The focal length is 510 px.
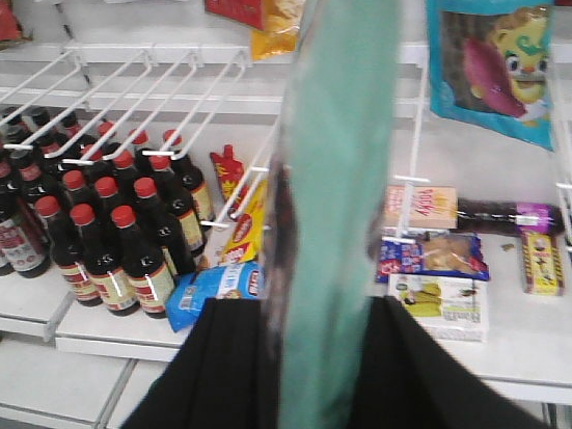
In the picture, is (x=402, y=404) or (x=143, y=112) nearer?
(x=402, y=404)

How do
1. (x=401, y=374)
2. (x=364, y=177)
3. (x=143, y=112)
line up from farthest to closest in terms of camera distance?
(x=143, y=112)
(x=401, y=374)
(x=364, y=177)

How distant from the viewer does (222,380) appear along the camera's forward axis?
8.7 cm

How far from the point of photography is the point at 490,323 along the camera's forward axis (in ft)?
2.668

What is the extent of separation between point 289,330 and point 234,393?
0.016 m

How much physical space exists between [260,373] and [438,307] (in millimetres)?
766

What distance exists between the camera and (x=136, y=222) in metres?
0.808

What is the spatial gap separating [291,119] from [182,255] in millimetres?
862

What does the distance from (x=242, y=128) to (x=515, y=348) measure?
0.585m

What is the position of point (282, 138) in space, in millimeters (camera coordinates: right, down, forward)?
(0, -11, 73)

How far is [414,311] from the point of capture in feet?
2.649

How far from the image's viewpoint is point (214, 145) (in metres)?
0.989

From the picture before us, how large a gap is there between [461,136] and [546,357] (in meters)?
0.369

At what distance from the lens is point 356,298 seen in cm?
8.0

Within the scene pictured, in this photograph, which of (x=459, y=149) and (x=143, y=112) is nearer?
(x=459, y=149)

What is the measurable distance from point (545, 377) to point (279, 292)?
793mm

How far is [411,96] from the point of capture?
81.3 centimetres

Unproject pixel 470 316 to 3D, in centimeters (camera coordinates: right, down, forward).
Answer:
(28.3, 15.6, 78.8)

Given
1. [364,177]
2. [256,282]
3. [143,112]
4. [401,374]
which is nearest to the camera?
[364,177]

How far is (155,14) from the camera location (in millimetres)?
820

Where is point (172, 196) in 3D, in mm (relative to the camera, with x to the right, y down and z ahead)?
(-198, -32, 899)

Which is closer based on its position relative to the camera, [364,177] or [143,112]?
[364,177]

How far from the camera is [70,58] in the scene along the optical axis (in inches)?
34.84
